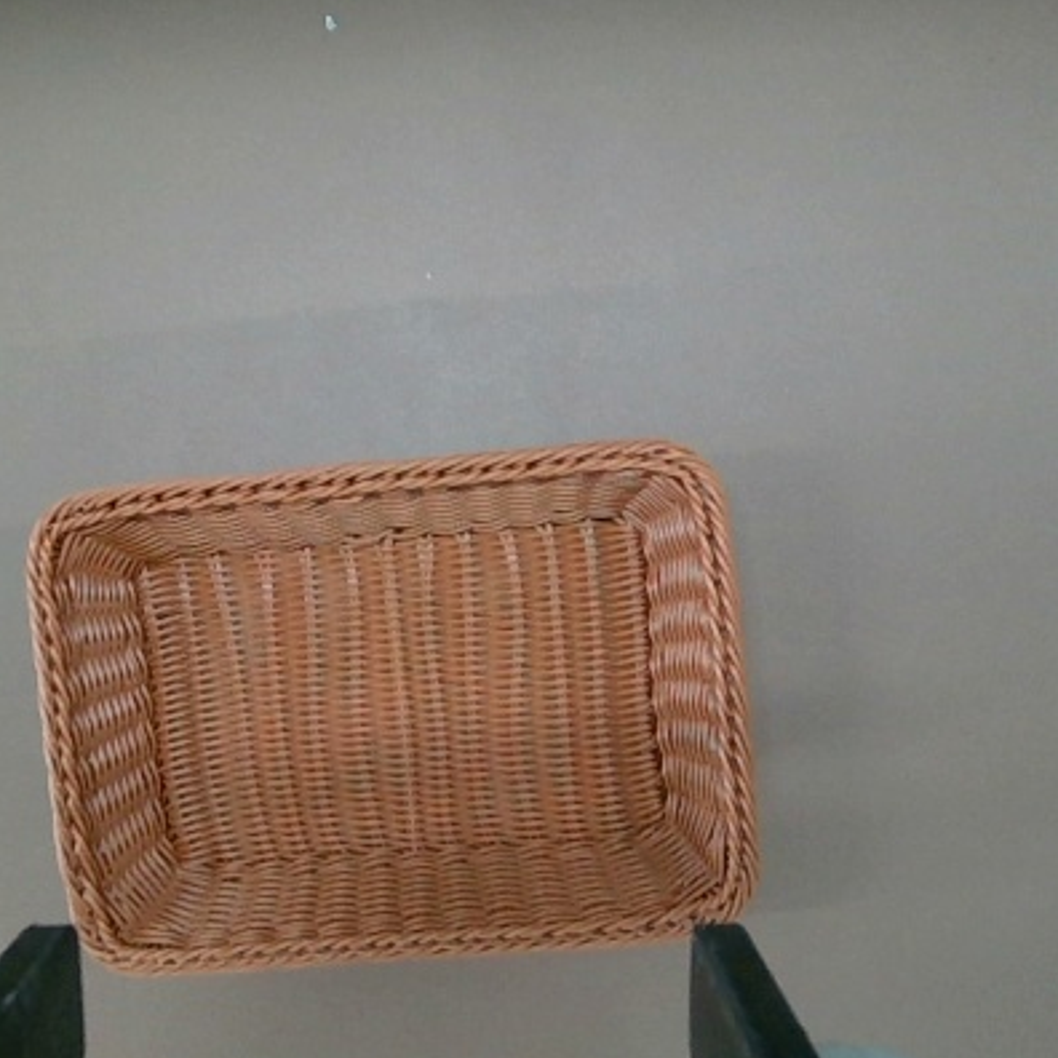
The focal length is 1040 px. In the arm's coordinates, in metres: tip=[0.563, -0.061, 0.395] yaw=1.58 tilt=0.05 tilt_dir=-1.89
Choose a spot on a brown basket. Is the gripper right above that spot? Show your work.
Brown basket: at (396, 482)
Spot straight below the gripper: (474, 623)
Offset right in the picture ≈ -0.032 m
Offset up in the picture ≈ 0.074 m
Picture right, in the arm's axes = (cos(yaw), sin(yaw)) = (cos(1.58), sin(1.58)) = (-0.009, 1.000)
Picture up, in the arm's axes = (-sin(yaw), cos(yaw)) = (-1.000, -0.009)
Move = offset right × picture right + offset up × picture up = -0.032 × (-0.009, 1.000) + 0.074 × (-1.000, -0.009) = (-0.074, -0.033) m
Goal = tip + move = (0.563, -0.061) + (-0.074, -0.033) = (0.489, -0.094) m
Distance to move = √((-0.074)² + (-0.033)²) = 0.081 m
Lined up (within 0.02 m)? 0.081 ≥ 0.02, so no
